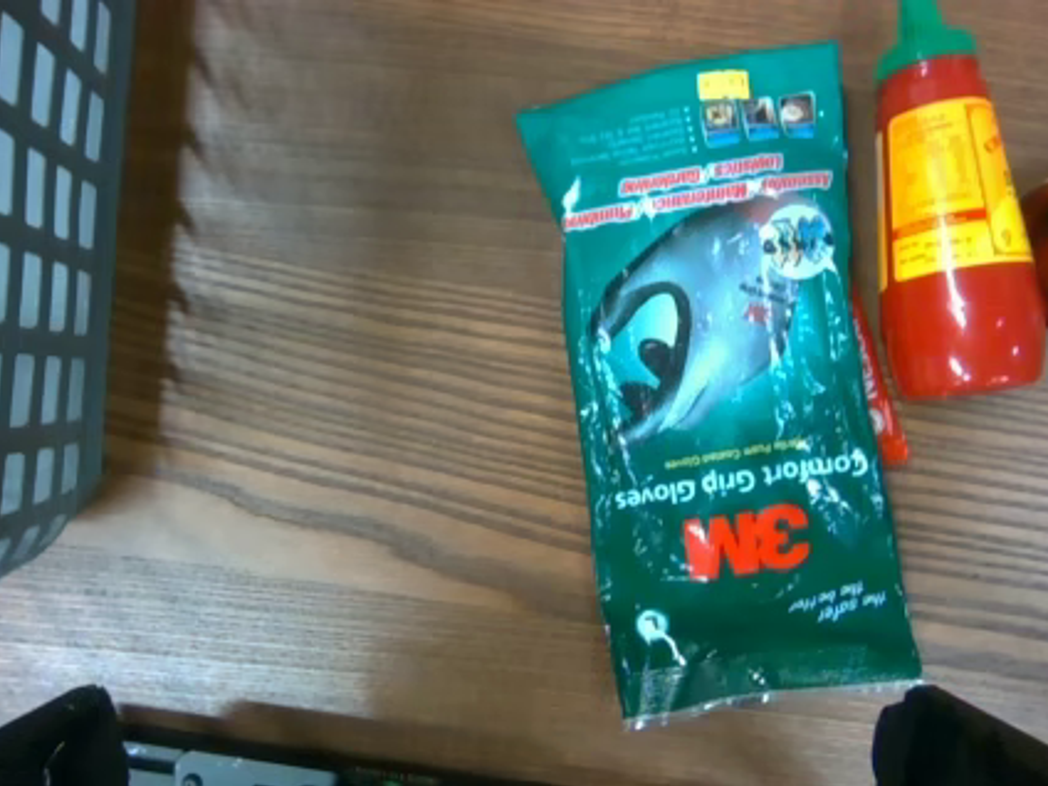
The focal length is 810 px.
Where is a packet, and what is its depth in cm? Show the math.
Location: (690, 159)
Edges: (674, 67), (778, 691)
Size in pixels = √((778 − 674)² + (691 − 67)²) = 633 px
Real size ≈ 28.2 cm
Depth = focal length × real size / size in pixels = 810 × 28.2 / 633 = 36.1 cm
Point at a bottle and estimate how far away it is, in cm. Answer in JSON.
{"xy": [960, 285], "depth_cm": 32.1}
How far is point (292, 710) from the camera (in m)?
0.392
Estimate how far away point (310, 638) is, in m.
0.390
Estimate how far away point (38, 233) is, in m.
0.293
